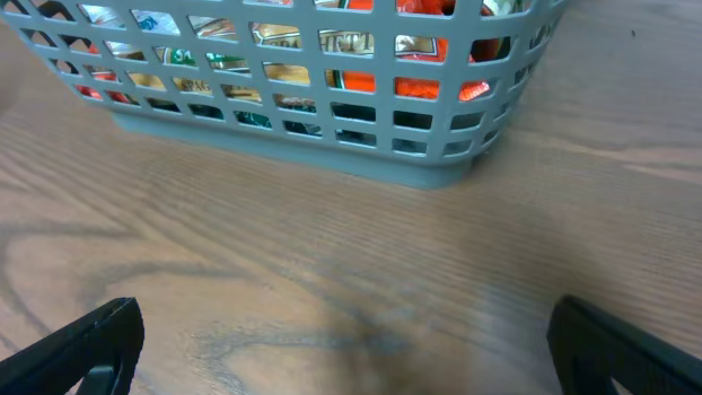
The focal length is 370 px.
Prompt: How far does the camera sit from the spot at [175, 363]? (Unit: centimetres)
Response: About 20.7 centimetres.

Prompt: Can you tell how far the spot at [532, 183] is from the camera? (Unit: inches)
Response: About 10.6 inches.

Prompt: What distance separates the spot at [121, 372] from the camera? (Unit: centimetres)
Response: About 8.7 centimetres.

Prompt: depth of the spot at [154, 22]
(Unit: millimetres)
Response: About 213 millimetres.

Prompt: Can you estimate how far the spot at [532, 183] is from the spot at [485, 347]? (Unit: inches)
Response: About 5.1 inches.

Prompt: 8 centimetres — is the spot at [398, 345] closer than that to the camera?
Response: No.

